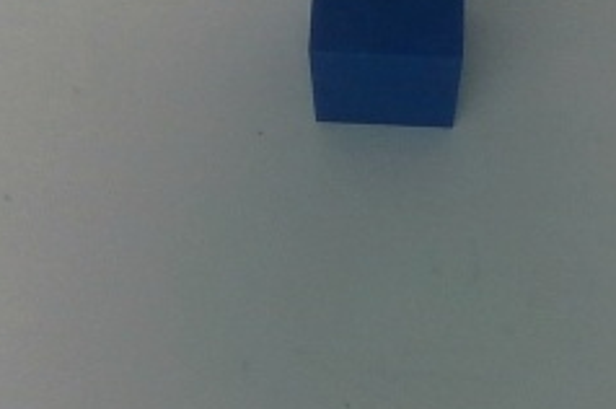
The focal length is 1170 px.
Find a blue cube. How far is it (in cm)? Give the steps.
Position in the image: (386, 19)
Edges: (312, 19), (465, 26)
Span in the image = sqrt((465 - 312)^2 + (26 - 19)^2) = 153 px
True span: about 4.8 cm
Distance from the camera = focal length * true span / span in the image = 1170 * 4.8 / 153 = 36.7 cm
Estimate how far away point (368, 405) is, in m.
0.383
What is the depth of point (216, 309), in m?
0.390
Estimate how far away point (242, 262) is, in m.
0.396
